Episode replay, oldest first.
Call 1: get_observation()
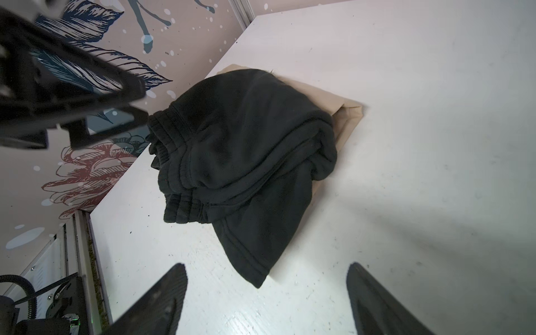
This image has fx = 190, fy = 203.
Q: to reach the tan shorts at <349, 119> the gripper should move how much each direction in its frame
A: Right by 0.119 metres, then up by 0.021 metres, then forward by 0.203 metres
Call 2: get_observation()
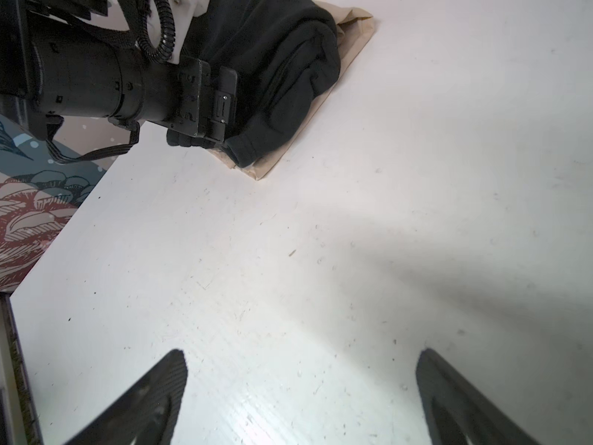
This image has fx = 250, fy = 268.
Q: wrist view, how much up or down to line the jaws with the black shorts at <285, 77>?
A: Up by 0.094 metres
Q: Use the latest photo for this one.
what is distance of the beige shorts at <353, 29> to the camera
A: Approximately 0.310 metres
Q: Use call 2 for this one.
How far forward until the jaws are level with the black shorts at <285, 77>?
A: Approximately 0.253 metres
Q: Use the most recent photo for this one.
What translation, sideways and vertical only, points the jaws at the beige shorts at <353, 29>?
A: Right by 0.068 metres, then up by 0.145 metres
